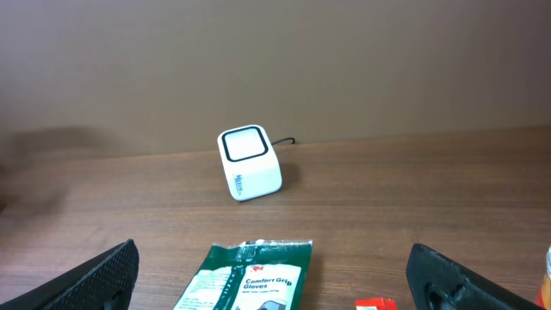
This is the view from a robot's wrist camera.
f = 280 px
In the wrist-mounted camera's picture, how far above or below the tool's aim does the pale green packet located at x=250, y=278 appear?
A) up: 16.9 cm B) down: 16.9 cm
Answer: B
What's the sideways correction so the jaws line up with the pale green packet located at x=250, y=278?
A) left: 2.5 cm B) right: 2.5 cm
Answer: A
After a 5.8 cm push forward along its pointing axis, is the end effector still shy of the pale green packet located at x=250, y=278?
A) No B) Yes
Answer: B
